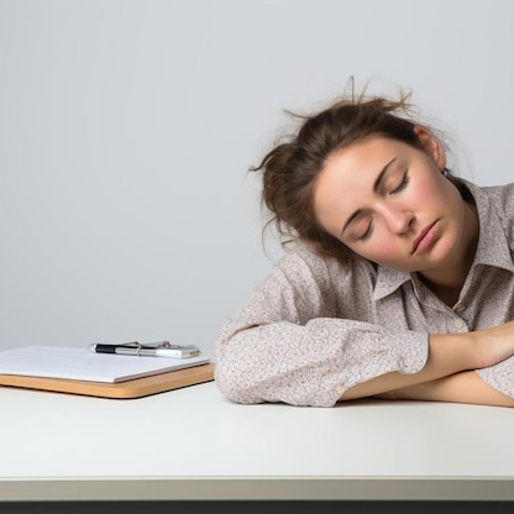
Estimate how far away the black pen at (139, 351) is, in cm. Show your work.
Edge pixels: (91, 345), (200, 351)
Real size across the line of sight: about 19.6 cm
Size in the image = sqrt((200 - 91)^2 + (351 - 345)^2) = 109 px
Focal length: about 920 px
Distance = focal length * real size / size in the image = 920 * 19.6 / 109 = 165.4 cm
